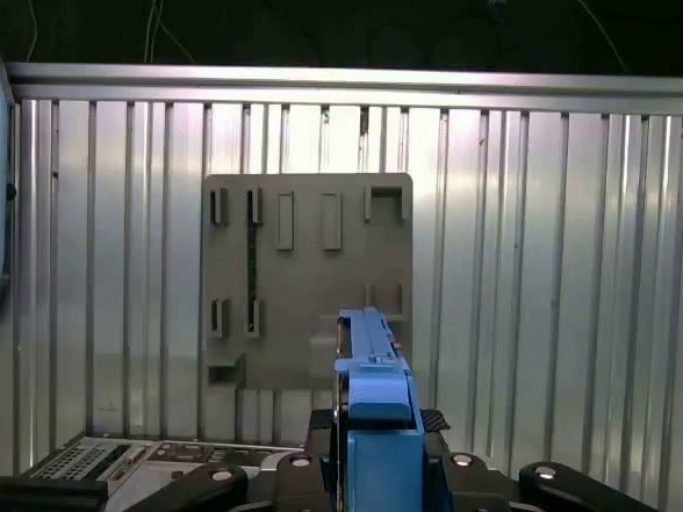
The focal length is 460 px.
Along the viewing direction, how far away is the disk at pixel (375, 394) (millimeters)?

133

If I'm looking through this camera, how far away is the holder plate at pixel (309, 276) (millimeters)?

458

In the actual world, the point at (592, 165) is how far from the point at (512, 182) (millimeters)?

81

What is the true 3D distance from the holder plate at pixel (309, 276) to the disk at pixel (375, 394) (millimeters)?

328

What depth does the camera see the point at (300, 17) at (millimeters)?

1172

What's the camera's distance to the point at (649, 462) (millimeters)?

464

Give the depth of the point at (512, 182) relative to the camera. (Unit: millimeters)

459

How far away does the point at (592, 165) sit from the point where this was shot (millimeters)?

455

